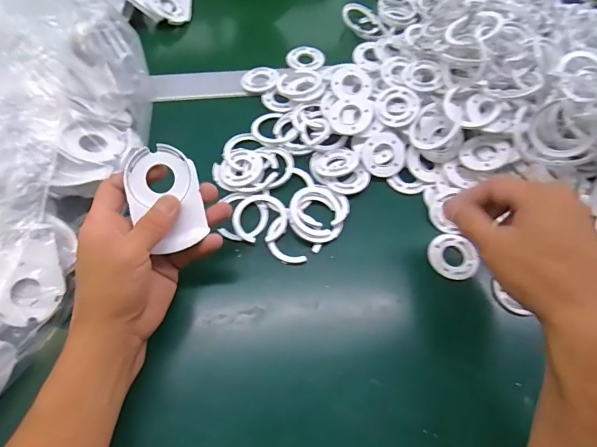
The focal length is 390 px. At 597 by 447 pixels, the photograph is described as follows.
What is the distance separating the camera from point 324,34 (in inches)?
40.58

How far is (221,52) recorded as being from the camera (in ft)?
3.376

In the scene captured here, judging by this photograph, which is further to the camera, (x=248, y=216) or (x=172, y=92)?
(x=172, y=92)

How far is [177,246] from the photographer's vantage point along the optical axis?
0.981 feet

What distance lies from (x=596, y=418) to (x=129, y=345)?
293 mm

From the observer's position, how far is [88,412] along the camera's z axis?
254mm

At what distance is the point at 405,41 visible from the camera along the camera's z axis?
44.4 cm

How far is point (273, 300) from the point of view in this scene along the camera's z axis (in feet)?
1.233

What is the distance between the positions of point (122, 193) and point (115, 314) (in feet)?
0.320

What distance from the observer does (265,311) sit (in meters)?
0.373

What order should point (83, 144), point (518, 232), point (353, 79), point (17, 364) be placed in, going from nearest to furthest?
point (518, 232), point (17, 364), point (83, 144), point (353, 79)

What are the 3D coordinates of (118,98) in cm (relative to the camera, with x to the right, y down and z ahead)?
(-19.2, -13.3, 41.3)

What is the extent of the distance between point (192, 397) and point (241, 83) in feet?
1.101

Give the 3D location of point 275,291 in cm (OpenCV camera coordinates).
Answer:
(-2.2, 6.6, 37.7)

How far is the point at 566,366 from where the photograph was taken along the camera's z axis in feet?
0.726

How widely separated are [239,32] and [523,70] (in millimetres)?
825

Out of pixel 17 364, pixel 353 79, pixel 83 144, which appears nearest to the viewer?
pixel 17 364

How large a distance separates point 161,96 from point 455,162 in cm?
32.8

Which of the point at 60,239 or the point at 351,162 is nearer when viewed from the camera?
the point at 60,239

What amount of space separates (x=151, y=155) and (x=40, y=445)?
8.15 inches

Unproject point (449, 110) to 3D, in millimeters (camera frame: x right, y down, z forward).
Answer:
(142, -107, 366)

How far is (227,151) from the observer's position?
400 millimetres

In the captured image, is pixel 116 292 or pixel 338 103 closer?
pixel 116 292
